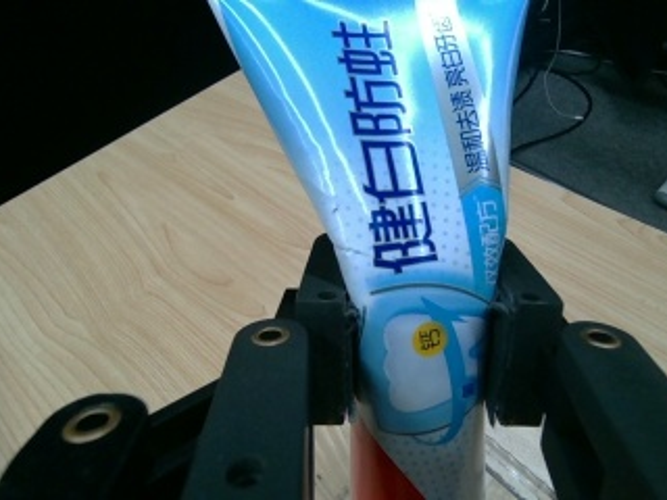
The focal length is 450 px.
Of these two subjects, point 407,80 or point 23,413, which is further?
point 23,413

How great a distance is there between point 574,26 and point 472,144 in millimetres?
1864

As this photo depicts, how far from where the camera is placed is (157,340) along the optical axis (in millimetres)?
326

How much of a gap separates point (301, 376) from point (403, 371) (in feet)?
0.077

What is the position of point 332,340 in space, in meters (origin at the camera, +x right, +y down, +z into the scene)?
(0.000, 0.016, 0.079)

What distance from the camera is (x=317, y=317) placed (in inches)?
3.09

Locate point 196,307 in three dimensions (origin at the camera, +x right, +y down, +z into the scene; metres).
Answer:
(-0.098, 0.042, 0.338)

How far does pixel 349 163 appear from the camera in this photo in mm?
81

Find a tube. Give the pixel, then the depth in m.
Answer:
[390,157], 0.080 m

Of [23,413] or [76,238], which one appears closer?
[23,413]

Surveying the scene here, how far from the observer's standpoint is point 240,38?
8.3 centimetres

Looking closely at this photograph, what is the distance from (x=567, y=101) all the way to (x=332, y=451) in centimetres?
156.8

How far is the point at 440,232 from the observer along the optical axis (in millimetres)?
80

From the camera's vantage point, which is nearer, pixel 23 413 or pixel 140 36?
pixel 23 413

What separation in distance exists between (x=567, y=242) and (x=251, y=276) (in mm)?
239

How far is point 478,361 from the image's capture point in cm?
8.1

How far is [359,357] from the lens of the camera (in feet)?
0.271

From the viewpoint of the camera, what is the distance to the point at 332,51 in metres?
0.081
